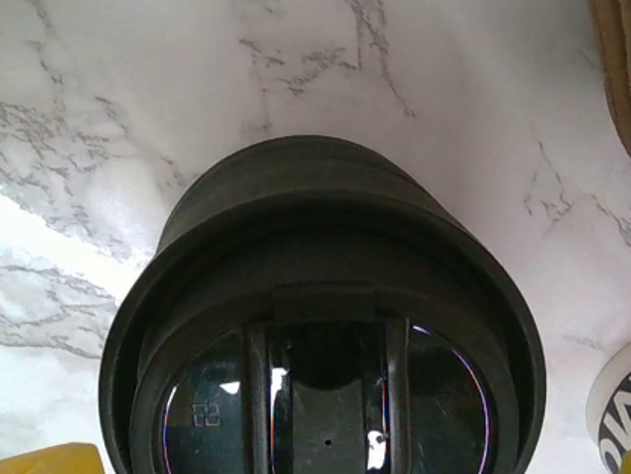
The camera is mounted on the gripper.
Which is farther away in this picture, the spot at (123, 320) or the spot at (206, 82)?

the spot at (206, 82)

So how far away from us is the spot at (34, 417) in this picture?

around 188 millimeters

Which sits in front relative to the camera, the spot at (391, 183) or the spot at (244, 268)?

the spot at (244, 268)

What distance is the spot at (91, 120) from the camera at?

around 162 millimeters

Looking at this photo, what's the depth of the spot at (474, 305)?

around 106 millimeters

Could you work out the distance between the spot at (474, 305) and the spot at (391, 183)?

around 36 millimeters

How long would a straight line from the spot at (123, 320) to the spot at (34, 417) be?

around 100 millimeters

